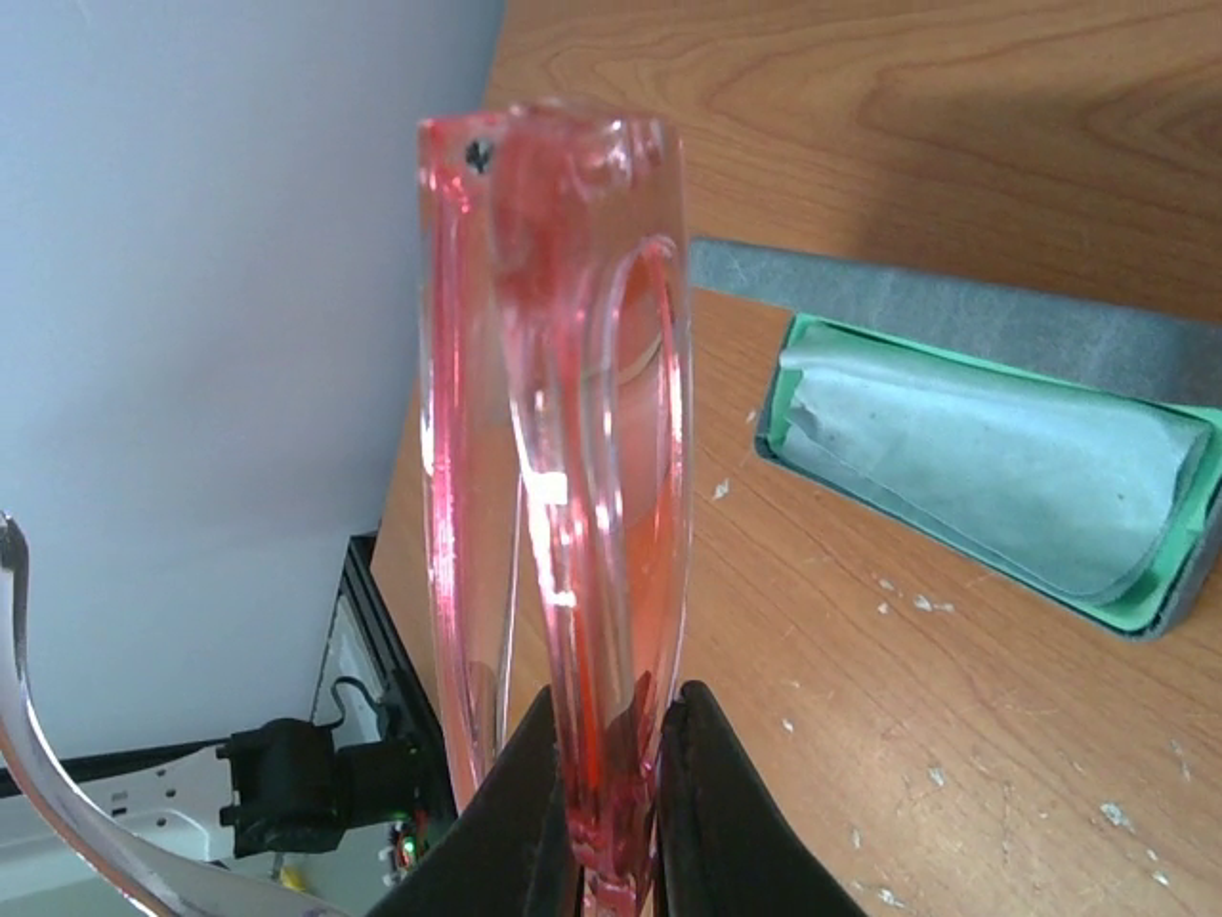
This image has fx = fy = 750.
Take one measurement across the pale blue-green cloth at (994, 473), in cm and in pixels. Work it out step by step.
Real span: about 13.7 cm
Endpoints: (788, 423), (1172, 517)
Apparent span = sqrt((1172 - 788)^2 + (517 - 423)^2) = 395 px
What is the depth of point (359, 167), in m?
0.668
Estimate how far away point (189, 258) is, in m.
0.637
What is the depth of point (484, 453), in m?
0.087
